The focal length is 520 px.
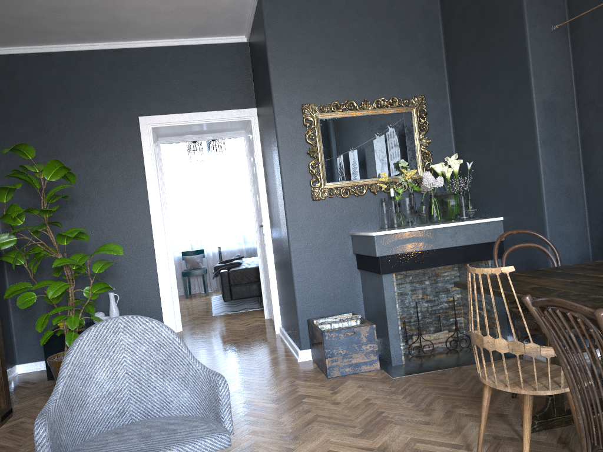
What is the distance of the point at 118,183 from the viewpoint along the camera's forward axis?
5.01m

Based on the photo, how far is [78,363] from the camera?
1.92 m

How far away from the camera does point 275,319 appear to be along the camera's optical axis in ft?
17.3

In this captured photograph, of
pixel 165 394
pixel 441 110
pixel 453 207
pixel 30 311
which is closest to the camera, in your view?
pixel 165 394

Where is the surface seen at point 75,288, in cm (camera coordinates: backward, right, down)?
(-494, -214, 51)

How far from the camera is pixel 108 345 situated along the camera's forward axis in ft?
6.65

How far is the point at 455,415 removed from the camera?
274 cm

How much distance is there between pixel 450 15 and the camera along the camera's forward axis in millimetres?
4221

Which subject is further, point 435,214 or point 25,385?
point 25,385

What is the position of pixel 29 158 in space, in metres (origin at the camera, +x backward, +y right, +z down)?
(-3.89, -2.03, -0.57)

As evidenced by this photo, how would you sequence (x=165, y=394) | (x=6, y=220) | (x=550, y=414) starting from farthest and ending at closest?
(x=6, y=220) → (x=550, y=414) → (x=165, y=394)

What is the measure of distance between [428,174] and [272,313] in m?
2.92

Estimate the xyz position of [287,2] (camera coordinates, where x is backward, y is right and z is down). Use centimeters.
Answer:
(-414, -11, -184)

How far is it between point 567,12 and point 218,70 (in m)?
3.12

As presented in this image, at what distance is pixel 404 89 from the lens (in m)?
4.32

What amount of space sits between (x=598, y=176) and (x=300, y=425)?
2366 mm

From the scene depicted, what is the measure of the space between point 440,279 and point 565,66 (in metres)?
1.84

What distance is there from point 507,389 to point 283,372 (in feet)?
6.95

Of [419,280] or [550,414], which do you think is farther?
[419,280]

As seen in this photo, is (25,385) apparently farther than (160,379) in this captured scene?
Yes

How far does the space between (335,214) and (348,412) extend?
67.7 inches

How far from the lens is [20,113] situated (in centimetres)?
485

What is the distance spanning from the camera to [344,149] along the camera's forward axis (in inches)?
166
